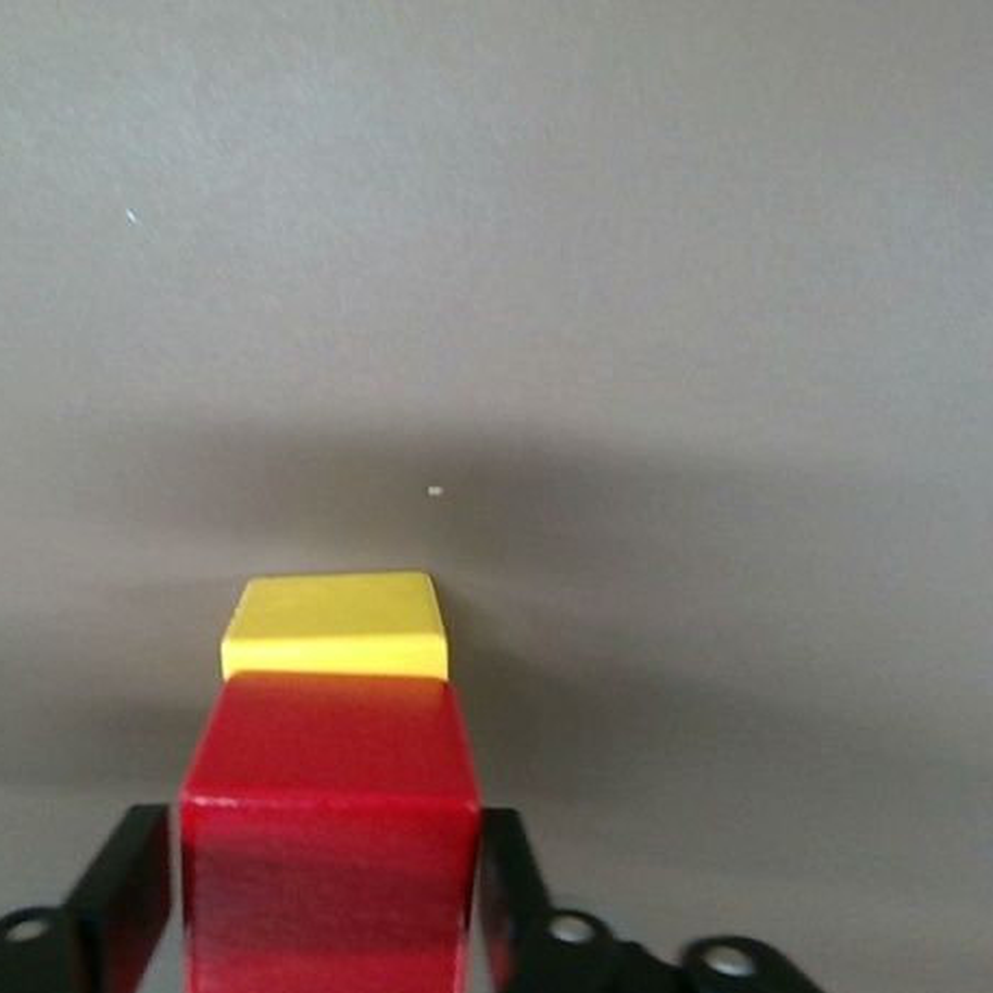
what is distance of the red block at (329, 878) to the camera
Reply in plain English.

Roughly 0.135 m from the viewpoint.

Advance the TCP 0.011 m along its approach direction: would it remain short of the yellow cube at (337, 626)? Answer yes or no.

yes

For the fingers to point straight at the yellow cube at (337, 626), how much horizontal and vertical travel is needed? Reply in plain English.

0.002 m to the right and 0.039 m up, then it's aligned.

how much to nudge the hand left or right for the red block at (329, 878)
Reply in plain English.

From here, 0.003 m to the right.

